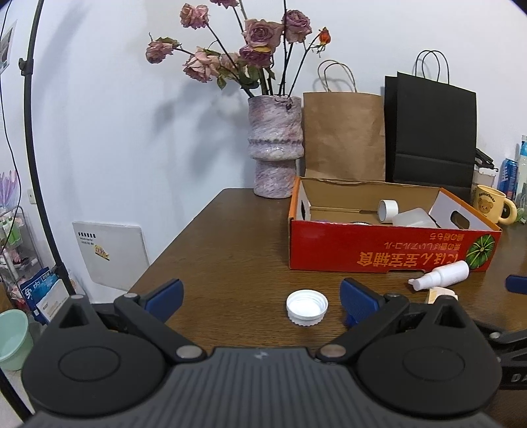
1. With image rows numbered from the top starting at zero, is the row number of the white plastic bottle at (451, 274) larger than that of the purple vase?
A. no
B. yes
B.
2. Suppose a bug flipped the camera feed horizontally. Would the purple vase then show up to the left or right of the white plastic bottle at (451, 274)?
A. right
B. left
A.
3. To swap the places of the purple vase and the white plastic bottle at (451, 274), which way in the image must the purple vase move, left or right?
A. right
B. left
A.
4. If the image centre were the origin and the x-axis pointed right, would the brown paper bag at (343, 123)'s x value be negative or positive?
A. negative
B. positive
B.
5. If depth keying removed only the more distant of the white plastic bottle at (451, 274) and the purple vase, would the purple vase disappear from the picture?
A. no
B. yes
B.
